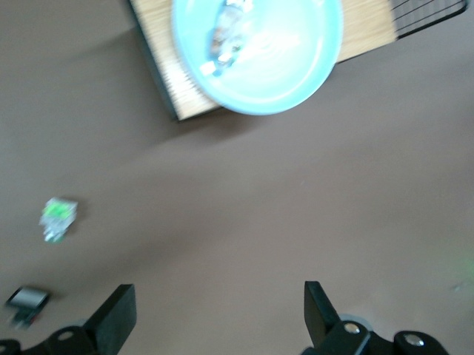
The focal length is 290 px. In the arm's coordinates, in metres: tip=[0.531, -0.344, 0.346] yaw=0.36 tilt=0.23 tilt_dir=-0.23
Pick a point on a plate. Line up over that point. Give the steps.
Plate: pixel (275, 66)
Going straight down, the gripper lands at: (195, 175)
Gap right in the image ≈ 0.091 m
Gap up in the image ≈ 0.154 m
Image right, in the arm's axes = (cos(yaw), sin(yaw)) = (cos(0.36), sin(0.36)) = (0.936, 0.352)
Image up, in the arm's axes = (-sin(yaw), cos(yaw)) = (-0.352, 0.936)
Move = gap right × image right + gap up × image up = 0.091 × (0.936, 0.352) + 0.154 × (-0.352, 0.936) = (0.031, 0.176) m
Target = tip + move = (0.531, -0.344) + (0.031, 0.176) = (0.562, -0.168) m
Length of the move = √(0.031² + 0.176²) = 0.179 m
Lined up before the move (within 0.02 m)? 0.179 ≥ 0.02, so no
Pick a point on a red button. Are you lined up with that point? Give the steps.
Red button: pixel (226, 33)
Going straight down, the gripper lands at: (195, 175)
Gap right in the image ≈ 0.030 m
Gap up in the image ≈ 0.178 m
Image right, in the arm's axes = (cos(yaw), sin(yaw)) = (cos(0.36), sin(0.36)) = (0.936, 0.352)
Image up, in the arm's axes = (-sin(yaw), cos(yaw)) = (-0.352, 0.936)
Move = gap right × image right + gap up × image up = 0.030 × (0.936, 0.352) + 0.178 × (-0.352, 0.936) = (-0.035, 0.177) m
Target = tip + move = (0.531, -0.344) + (-0.035, 0.177) = (0.496, -0.167) m
Length of the move = √((-0.035)² + 0.177²) = 0.180 m
Lined up (within 0.02 m)? 0.180 ≥ 0.02, so no
